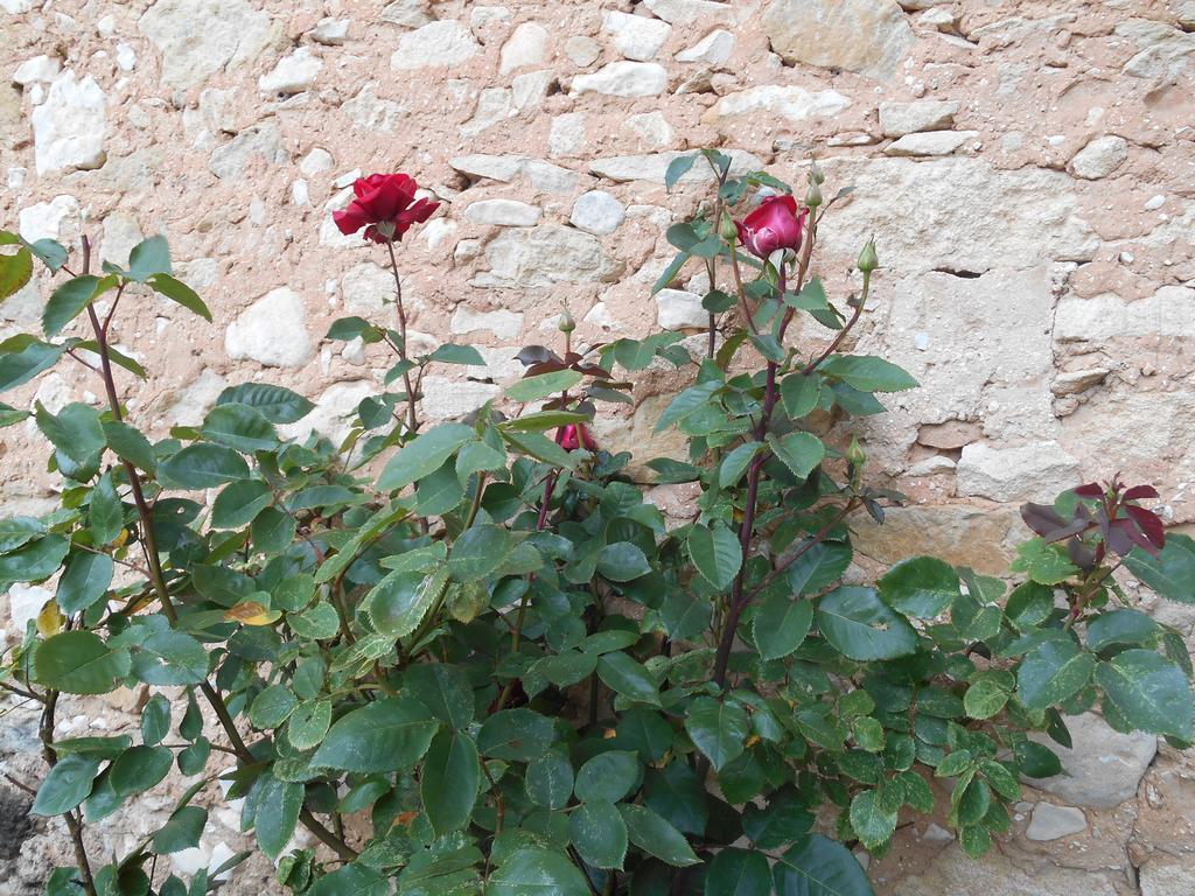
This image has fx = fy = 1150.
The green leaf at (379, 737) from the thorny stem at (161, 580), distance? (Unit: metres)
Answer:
approximately 0.253 m
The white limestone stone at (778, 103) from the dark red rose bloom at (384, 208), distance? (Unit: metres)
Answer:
approximately 0.351 m
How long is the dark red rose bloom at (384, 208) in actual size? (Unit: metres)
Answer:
approximately 0.084 m
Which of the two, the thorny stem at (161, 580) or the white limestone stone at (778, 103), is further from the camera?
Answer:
the white limestone stone
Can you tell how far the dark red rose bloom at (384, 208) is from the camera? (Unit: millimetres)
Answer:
approximately 912 mm
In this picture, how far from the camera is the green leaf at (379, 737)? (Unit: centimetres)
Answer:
approximately 65.3 cm
